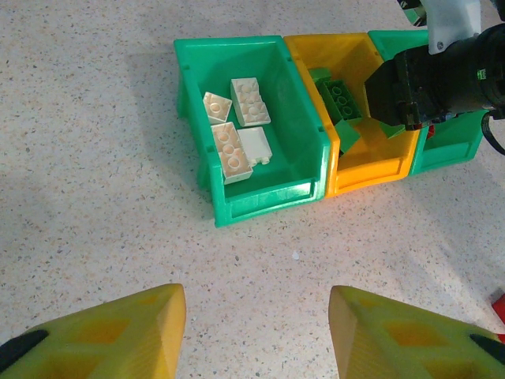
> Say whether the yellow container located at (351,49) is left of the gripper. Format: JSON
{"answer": false}
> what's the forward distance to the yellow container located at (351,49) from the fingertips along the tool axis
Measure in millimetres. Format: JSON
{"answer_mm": 357}
